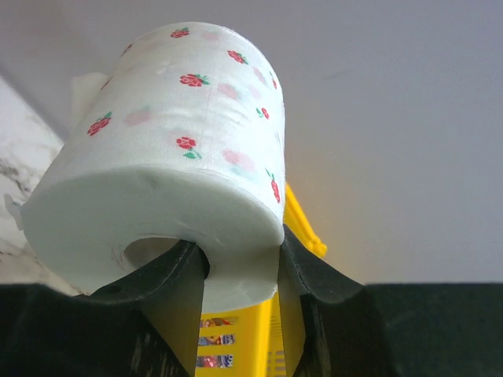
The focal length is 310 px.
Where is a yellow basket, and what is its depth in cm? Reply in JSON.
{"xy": [240, 341], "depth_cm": 21.5}
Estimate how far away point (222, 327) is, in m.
0.235
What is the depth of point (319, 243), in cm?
40.6
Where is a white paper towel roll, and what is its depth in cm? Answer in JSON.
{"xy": [174, 155], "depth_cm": 9.5}
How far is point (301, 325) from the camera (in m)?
0.068
